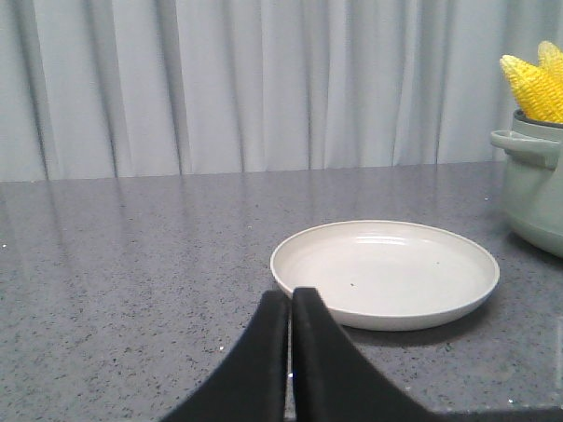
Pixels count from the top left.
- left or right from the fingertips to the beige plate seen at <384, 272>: right
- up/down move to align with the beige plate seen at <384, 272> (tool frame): 15 centimeters down
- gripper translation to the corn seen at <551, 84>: 27 centimeters right, then 1 centimeter up, then 36 centimeters forward
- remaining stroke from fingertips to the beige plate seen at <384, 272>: 28 centimeters
